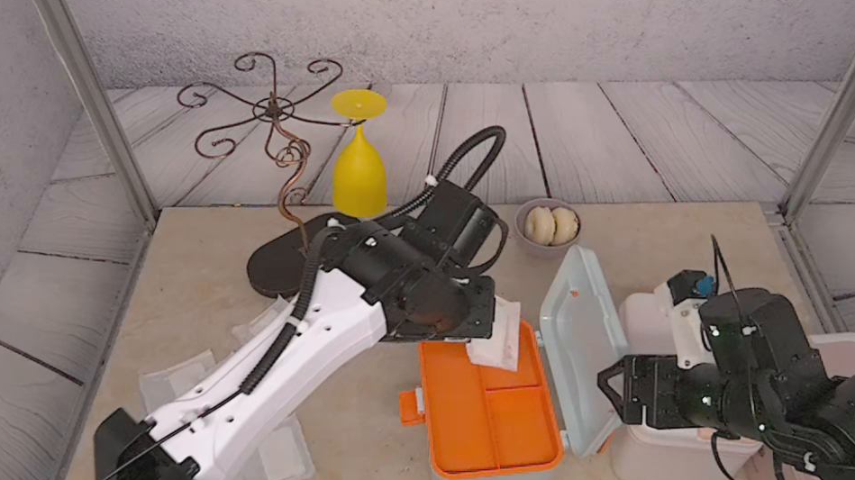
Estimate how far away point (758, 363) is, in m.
0.527
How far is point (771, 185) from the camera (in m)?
1.238
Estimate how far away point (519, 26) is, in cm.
100.9
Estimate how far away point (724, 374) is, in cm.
55.2
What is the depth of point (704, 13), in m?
0.992
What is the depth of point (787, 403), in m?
0.511
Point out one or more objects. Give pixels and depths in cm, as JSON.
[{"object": "grey round object behind box", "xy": [545, 226], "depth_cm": 112.6}, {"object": "brown wire glass rack", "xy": [285, 258], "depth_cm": 115.0}]
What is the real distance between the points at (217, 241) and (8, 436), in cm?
44.7
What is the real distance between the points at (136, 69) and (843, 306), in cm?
120.1
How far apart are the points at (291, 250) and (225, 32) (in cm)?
35.9
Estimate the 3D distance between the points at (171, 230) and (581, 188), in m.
0.744
